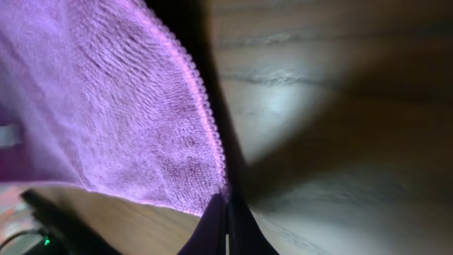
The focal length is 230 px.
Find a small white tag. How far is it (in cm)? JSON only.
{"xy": [13, 137], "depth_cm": 22.2}
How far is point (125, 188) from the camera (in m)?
0.160
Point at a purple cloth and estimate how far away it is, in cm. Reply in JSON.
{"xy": [104, 103], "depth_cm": 12.2}
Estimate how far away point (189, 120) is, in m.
0.092
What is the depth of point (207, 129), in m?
0.087
